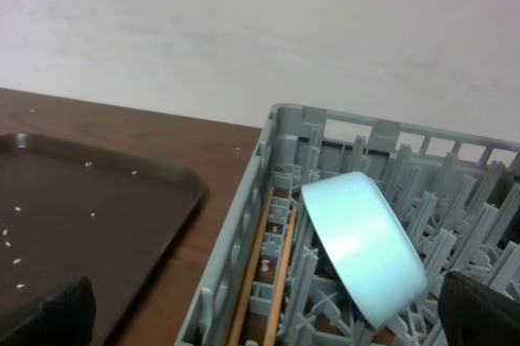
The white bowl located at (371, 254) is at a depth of 8.4 in.
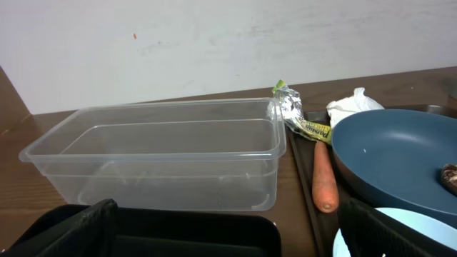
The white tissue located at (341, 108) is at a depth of 16.7 in.
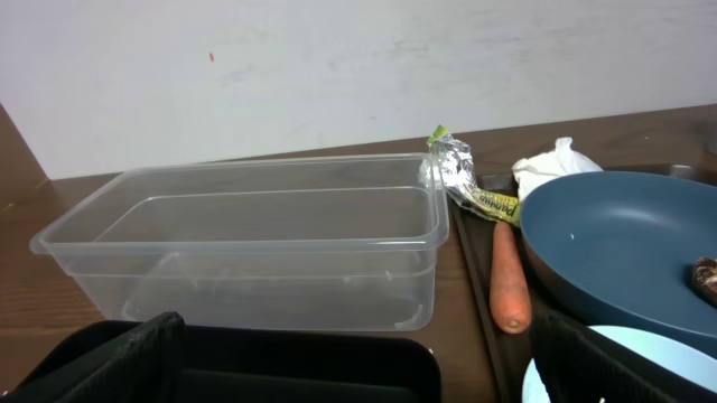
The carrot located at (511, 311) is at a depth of 10.1 in.
